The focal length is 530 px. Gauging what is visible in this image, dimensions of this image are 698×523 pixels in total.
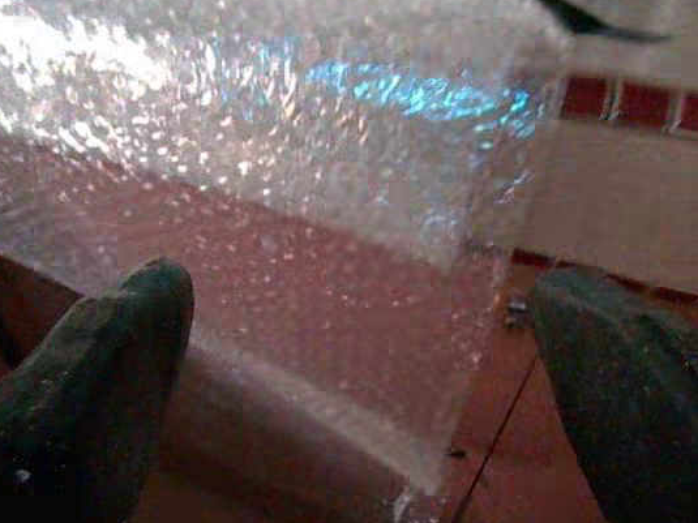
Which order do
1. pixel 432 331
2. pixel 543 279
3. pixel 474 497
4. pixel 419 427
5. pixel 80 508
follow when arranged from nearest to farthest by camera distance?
pixel 80 508 → pixel 543 279 → pixel 432 331 → pixel 419 427 → pixel 474 497

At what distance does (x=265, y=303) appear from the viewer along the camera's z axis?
0.271 meters

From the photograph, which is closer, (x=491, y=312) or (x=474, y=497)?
(x=491, y=312)

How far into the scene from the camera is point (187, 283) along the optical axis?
9.8 centimetres

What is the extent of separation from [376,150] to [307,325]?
4.63 inches

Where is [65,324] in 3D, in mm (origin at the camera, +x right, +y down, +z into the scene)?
(-39, 9, 69)

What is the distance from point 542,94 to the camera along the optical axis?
0.174m

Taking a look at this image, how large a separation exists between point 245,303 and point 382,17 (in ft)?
0.512

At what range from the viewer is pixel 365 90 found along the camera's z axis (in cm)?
17.9

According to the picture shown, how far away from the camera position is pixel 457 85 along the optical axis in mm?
173

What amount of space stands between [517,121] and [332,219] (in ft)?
0.248

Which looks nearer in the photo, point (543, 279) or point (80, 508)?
point (80, 508)

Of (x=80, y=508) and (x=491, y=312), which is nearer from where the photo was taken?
(x=80, y=508)

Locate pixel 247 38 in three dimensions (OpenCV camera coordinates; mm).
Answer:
(-39, -86, 199)

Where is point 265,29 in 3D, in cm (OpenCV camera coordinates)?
(-3.3, -9.1, 20.1)

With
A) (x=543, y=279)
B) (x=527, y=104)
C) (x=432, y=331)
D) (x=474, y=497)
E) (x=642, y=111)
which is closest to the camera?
(x=543, y=279)

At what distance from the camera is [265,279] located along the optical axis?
0.839ft

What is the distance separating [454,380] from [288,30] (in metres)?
0.173

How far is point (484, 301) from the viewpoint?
0.212 m

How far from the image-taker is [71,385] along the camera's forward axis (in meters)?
0.060

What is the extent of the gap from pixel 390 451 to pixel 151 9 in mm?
286

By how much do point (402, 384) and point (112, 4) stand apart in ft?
0.732

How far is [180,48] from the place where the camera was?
7.90 inches
